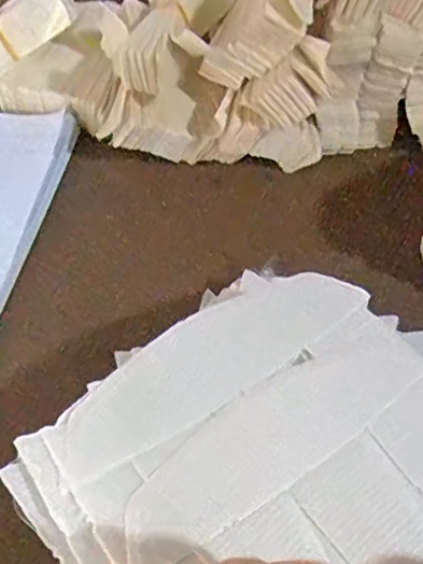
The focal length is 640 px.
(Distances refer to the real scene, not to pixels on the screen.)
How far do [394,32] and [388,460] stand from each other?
28.8cm

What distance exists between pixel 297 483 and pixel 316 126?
0.977 feet

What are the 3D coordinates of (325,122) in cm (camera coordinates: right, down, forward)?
(8.7, -11.9, 49.7)

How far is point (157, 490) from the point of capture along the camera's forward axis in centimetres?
29.0

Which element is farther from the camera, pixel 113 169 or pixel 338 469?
pixel 113 169

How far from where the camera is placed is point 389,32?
44.1cm

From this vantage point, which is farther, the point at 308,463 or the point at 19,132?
the point at 19,132

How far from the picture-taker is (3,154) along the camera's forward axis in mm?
507

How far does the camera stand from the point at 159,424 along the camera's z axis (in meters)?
0.307

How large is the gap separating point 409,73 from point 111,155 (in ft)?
0.744

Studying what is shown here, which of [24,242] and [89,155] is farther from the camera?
[89,155]

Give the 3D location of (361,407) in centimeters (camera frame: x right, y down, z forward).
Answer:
(7.6, 6.3, 31.6)

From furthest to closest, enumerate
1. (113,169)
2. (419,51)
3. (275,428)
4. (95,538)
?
(113,169) > (419,51) > (275,428) > (95,538)

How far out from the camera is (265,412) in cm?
31.4

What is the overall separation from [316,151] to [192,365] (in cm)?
24.4

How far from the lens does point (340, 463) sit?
30.1cm

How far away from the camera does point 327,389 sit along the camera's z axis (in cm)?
32.2

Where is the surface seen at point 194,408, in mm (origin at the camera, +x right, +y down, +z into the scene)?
(-8, 63, 313)

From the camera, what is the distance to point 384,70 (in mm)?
463

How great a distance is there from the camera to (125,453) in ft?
0.976

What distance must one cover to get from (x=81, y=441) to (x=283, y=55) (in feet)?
0.956

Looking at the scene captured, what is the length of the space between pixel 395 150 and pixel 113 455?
347mm

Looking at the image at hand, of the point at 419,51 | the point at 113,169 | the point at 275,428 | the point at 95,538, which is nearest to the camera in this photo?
the point at 95,538
